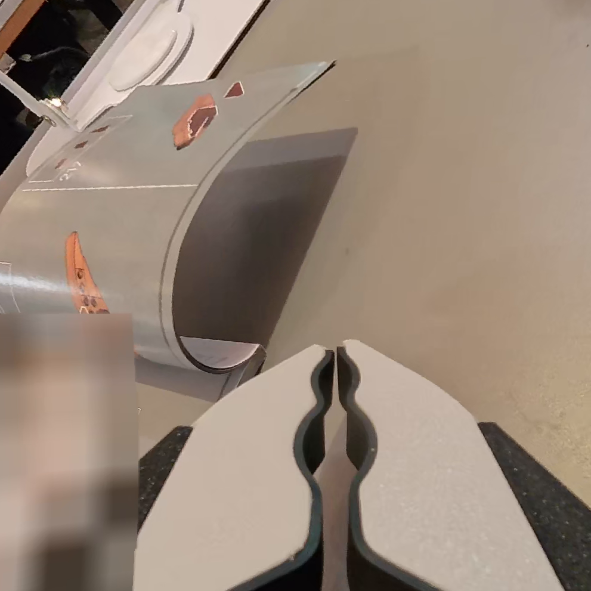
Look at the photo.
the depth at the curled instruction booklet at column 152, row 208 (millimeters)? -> roughly 179 mm
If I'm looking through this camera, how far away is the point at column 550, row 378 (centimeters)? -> roughly 13.3 cm
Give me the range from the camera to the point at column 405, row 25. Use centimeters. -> roughly 26.4 cm
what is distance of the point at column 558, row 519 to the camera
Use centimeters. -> roughly 6.6 cm
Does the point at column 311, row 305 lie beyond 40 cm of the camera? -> no
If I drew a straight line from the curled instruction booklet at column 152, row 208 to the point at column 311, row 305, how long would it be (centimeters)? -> roughly 6.7 cm
